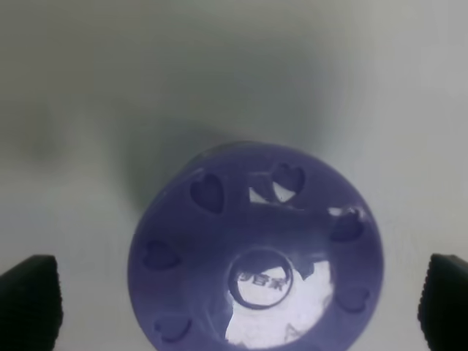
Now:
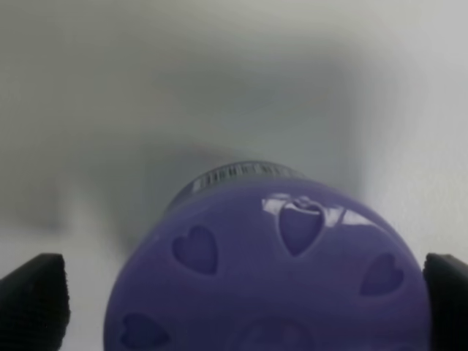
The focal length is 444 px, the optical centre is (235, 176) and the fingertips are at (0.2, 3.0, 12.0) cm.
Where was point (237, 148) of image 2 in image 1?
[239, 132]
